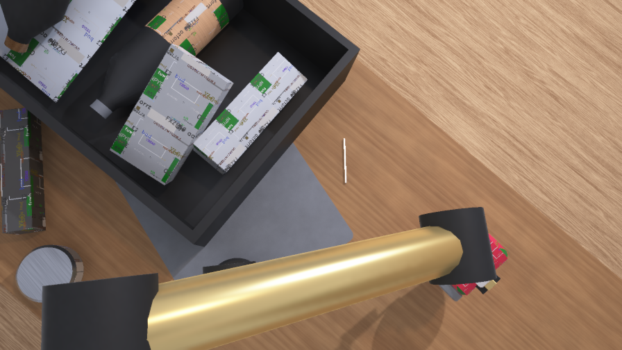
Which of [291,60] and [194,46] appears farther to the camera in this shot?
[291,60]

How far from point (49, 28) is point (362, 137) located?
562mm

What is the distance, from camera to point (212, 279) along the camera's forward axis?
29.2 centimetres

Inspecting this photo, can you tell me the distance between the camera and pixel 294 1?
65.3cm

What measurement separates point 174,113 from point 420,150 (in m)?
0.445

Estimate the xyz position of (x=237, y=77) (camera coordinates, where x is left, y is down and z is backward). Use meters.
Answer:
(0.137, -0.180, -0.737)

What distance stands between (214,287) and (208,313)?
0.018 m

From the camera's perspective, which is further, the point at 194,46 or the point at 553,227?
the point at 553,227

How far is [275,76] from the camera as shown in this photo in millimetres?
668

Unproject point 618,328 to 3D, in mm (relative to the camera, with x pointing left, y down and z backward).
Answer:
(-567, 284, -736)

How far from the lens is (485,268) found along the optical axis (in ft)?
1.335

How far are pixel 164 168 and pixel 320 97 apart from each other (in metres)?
0.267

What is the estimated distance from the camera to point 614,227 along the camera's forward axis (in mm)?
1584

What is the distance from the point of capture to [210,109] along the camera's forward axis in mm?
591

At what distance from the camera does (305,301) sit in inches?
12.30

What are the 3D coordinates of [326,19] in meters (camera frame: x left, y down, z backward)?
(-0.063, -0.626, -1.609)

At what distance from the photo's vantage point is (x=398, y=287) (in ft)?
1.218

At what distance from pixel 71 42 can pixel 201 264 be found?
421 millimetres

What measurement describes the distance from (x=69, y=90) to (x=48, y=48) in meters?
0.072

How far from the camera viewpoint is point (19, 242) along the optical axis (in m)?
0.636
